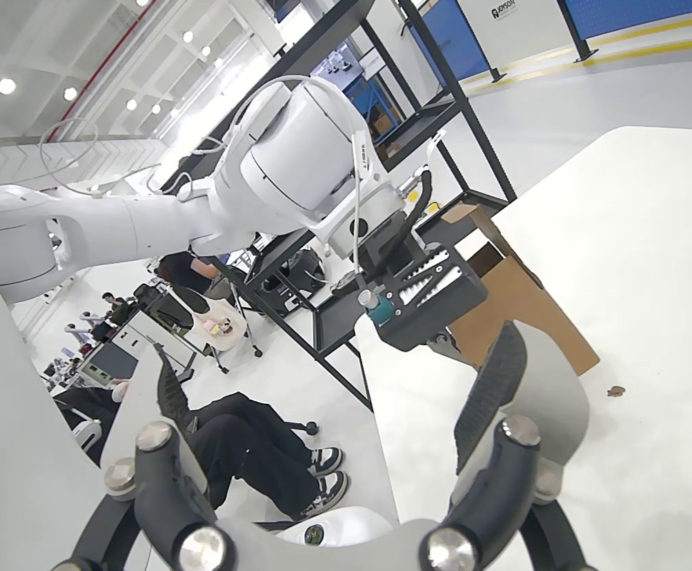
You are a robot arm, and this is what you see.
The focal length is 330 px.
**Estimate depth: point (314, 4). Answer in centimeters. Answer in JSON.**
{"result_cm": 313.5}

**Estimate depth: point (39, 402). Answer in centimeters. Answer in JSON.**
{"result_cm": 27.9}

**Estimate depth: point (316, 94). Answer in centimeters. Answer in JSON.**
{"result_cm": 26.1}

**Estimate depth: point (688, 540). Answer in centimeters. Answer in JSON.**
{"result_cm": 18.9}

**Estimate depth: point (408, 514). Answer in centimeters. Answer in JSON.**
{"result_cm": 32.5}

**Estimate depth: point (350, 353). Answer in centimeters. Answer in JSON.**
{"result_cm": 157.9}

